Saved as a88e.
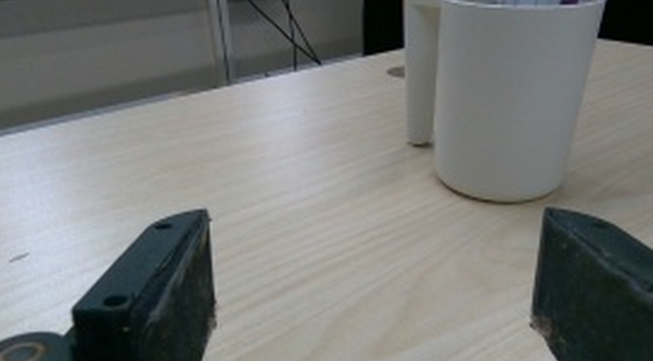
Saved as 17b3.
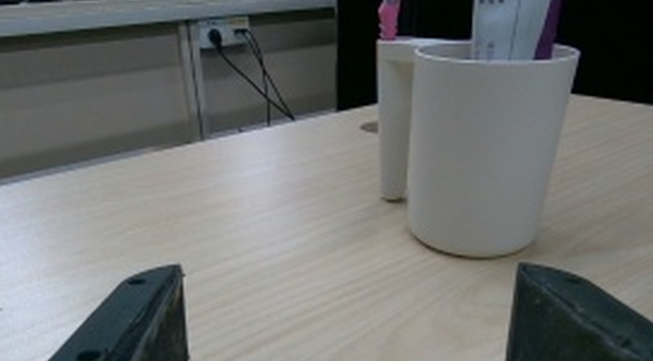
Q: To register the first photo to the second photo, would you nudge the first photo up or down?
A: Down
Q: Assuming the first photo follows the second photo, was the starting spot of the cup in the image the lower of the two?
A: Yes
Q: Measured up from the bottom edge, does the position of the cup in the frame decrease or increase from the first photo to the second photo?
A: Decrease
